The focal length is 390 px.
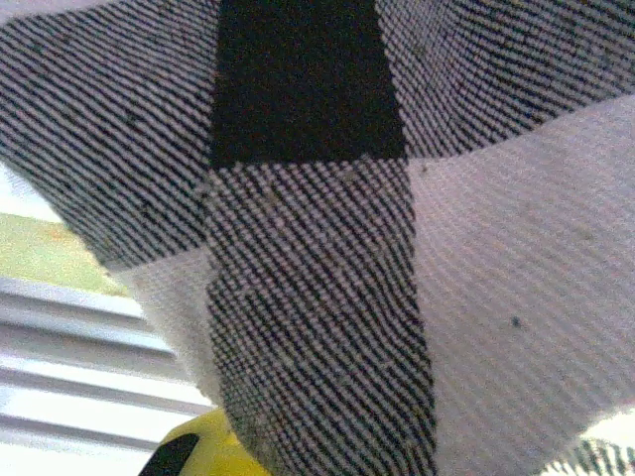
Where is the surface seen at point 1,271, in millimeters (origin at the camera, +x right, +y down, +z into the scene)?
(-138, 14, 165)

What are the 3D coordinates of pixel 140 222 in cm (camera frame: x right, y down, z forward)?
(-2.9, -0.3, 6.2)

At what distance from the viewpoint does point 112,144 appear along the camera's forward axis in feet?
0.208

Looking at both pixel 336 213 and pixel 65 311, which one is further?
pixel 65 311

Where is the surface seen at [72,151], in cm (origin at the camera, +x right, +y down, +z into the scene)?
(-4.1, -1.4, 6.3)

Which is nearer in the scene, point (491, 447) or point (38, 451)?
point (491, 447)

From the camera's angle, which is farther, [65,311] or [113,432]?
[113,432]

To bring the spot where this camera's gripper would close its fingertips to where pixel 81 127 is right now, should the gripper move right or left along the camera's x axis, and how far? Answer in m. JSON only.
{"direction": "left", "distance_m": 0.042}

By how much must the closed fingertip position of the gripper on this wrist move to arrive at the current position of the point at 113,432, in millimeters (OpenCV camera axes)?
(-109, 65, 106)

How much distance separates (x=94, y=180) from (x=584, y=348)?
7.7 cm

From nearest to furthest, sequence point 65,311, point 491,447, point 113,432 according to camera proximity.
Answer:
1. point 491,447
2. point 65,311
3. point 113,432

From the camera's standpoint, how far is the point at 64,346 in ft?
0.590

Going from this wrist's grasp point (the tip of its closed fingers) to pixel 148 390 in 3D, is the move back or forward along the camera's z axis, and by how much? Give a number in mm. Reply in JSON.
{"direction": "forward", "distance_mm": 94}

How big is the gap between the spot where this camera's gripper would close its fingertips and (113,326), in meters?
0.126

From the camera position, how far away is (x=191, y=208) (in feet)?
0.200

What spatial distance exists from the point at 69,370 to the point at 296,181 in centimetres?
18.4

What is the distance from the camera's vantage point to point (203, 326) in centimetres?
5.9

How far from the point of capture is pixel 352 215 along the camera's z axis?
0.061 m

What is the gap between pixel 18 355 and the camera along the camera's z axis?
183mm

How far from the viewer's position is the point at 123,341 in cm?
17.7

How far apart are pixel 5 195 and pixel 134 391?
10.5 cm

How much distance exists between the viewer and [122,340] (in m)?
0.177

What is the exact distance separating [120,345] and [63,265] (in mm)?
44

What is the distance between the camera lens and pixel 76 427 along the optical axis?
199 mm

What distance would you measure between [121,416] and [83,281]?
0.078m

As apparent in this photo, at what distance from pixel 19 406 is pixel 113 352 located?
67 mm

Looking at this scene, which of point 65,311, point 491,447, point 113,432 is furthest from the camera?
point 113,432
